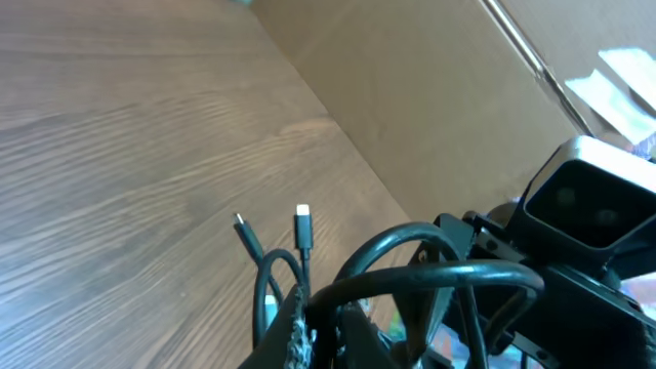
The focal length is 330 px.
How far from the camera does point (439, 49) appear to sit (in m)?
0.75

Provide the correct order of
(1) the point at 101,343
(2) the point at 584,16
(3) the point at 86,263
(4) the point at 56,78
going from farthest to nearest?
(2) the point at 584,16, (4) the point at 56,78, (3) the point at 86,263, (1) the point at 101,343

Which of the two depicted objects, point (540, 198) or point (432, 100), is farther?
point (432, 100)

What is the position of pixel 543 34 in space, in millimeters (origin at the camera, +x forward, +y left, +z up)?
(664, -432, 303)

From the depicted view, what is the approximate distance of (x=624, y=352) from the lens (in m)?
0.16

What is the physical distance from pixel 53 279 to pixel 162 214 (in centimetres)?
13.1

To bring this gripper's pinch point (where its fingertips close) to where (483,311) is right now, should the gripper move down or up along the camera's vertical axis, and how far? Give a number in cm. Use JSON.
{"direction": "down", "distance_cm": 4.2}

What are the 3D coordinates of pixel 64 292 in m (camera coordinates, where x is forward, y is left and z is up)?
(0.313, 0.252, -0.102)

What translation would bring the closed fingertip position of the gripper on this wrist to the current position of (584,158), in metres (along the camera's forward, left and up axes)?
(0.055, -0.118, 0.046)

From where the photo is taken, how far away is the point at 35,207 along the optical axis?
13.06 inches

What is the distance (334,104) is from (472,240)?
747 mm

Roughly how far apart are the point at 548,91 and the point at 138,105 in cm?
77.1

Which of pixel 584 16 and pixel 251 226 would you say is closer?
pixel 251 226

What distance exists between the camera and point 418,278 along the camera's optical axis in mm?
81

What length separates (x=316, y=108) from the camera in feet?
2.84

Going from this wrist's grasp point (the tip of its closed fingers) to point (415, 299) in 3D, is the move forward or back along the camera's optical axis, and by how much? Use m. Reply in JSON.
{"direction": "forward", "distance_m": 0.079}

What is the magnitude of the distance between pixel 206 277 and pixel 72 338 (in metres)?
0.15

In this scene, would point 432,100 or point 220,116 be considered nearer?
point 220,116

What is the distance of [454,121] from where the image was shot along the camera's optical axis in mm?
783

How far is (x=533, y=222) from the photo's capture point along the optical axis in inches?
6.99

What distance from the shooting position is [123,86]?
1.576 ft

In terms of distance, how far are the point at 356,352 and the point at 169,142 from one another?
498mm

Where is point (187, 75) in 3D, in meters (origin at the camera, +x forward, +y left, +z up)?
(0.586, 0.251, 0.194)

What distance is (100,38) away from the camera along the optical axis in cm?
49.7

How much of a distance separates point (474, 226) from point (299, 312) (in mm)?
157

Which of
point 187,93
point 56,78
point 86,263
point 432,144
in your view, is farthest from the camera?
point 432,144

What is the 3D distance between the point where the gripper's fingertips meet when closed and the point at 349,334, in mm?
31
